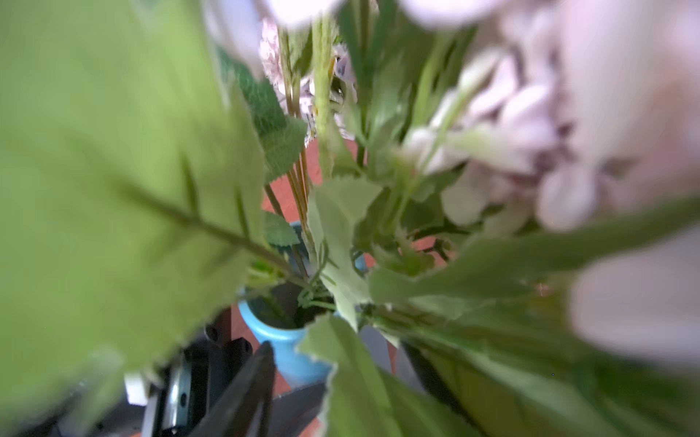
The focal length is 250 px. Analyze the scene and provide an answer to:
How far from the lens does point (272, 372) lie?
3.01 inches

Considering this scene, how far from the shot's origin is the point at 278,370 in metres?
0.081

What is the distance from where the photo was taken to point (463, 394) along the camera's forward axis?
0.069 m

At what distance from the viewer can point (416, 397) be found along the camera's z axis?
0.224 feet

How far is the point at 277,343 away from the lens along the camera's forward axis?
130 mm

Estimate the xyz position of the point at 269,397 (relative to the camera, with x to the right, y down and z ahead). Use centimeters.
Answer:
(-2.0, 5.0, 7.2)

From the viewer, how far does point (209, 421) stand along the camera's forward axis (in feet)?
0.178

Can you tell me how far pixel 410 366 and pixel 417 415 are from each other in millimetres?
17

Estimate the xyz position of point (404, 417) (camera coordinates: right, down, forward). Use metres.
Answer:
(0.017, 0.049, 0.063)

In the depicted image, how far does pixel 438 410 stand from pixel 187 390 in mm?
135

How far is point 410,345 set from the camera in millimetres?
88

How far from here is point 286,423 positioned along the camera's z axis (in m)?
0.134

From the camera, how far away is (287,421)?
0.439ft

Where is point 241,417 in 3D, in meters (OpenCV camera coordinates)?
(-0.023, 0.045, 0.058)
